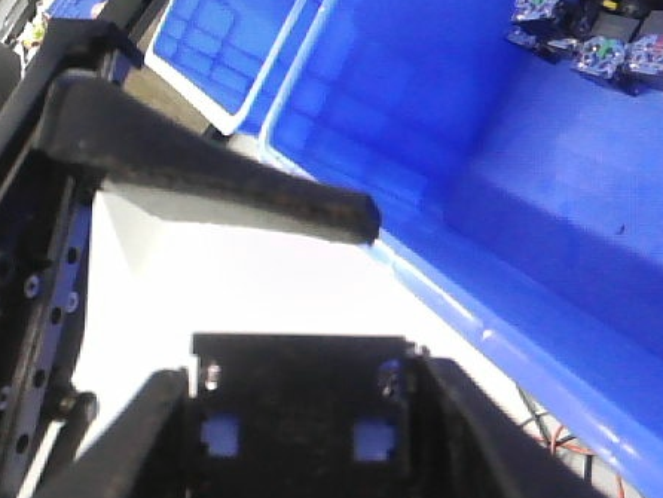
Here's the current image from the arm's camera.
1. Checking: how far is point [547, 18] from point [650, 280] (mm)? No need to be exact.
approximately 171 mm
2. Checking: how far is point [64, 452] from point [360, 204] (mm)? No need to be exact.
approximately 94 mm
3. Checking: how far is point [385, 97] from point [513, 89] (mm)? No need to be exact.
approximately 100 mm
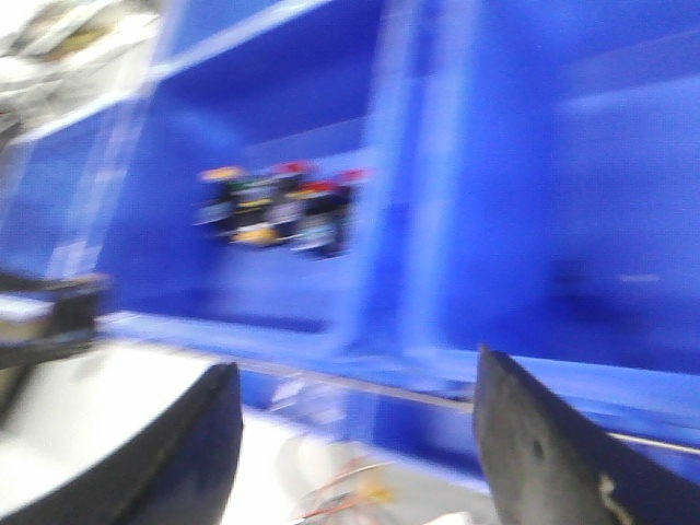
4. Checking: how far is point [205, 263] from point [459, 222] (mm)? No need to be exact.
approximately 480 mm
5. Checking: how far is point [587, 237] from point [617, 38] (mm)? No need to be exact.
approximately 168 mm
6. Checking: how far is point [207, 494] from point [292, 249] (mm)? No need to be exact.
approximately 549 mm
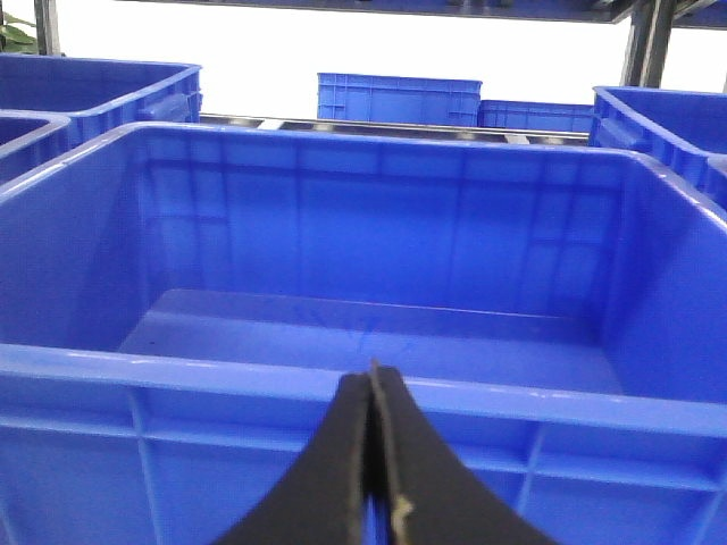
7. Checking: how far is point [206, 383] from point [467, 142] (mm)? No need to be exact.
approximately 338 mm
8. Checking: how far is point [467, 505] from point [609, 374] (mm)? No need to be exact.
approximately 428 mm
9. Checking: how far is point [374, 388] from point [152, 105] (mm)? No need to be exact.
approximately 602 mm
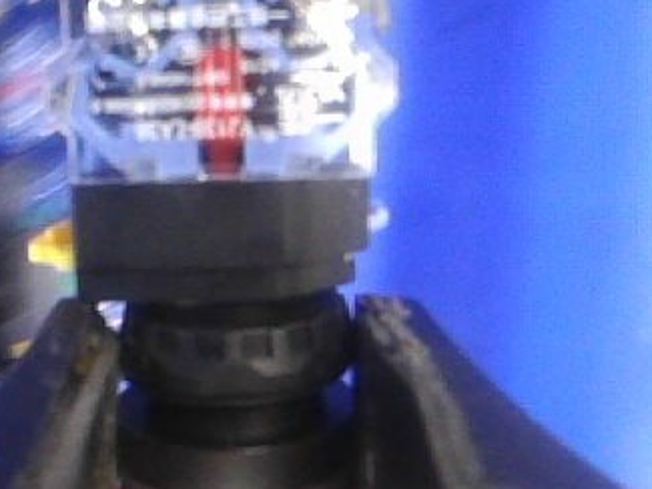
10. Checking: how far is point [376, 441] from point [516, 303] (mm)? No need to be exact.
approximately 200 mm
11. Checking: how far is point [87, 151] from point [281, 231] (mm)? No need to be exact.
approximately 22 mm
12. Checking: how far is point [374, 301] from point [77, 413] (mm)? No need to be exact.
approximately 39 mm
